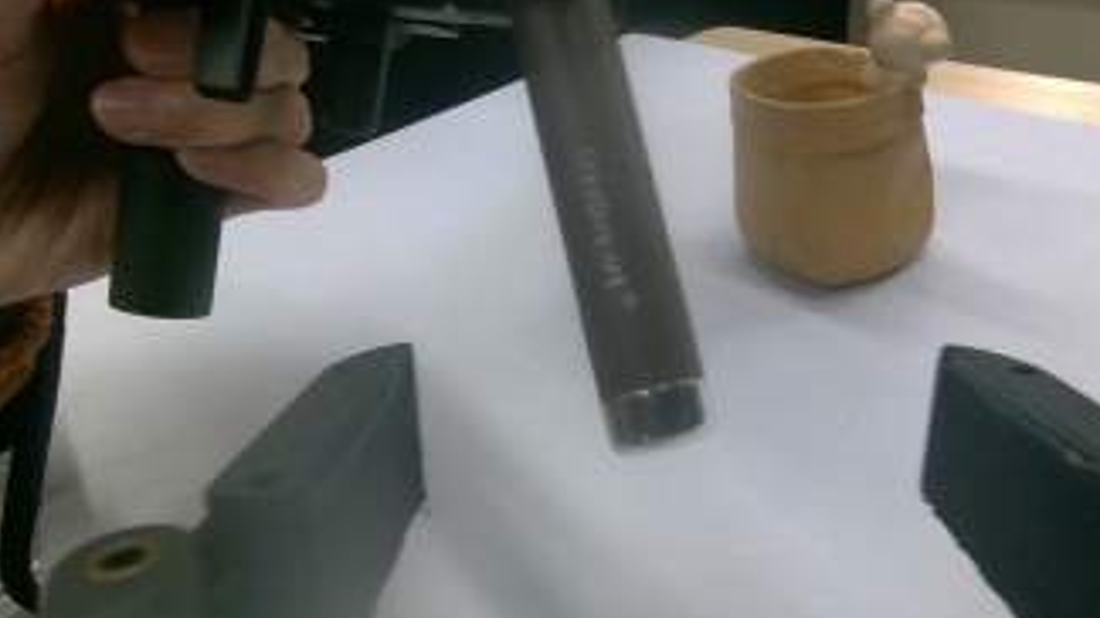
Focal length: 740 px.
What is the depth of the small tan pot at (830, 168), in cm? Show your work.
Real size ~ 7.6 cm
Edge pixels: (733, 170), (927, 161)
Size in pixels = sqrt((927 - 733)**2 + (170 - 161)**2) = 194 px
Depth = focal length * real size / size in pixels = 740 * 7.6 / 194 = 29.0 cm
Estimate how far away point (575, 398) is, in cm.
28.7
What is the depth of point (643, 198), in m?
0.122
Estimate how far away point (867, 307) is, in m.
0.297
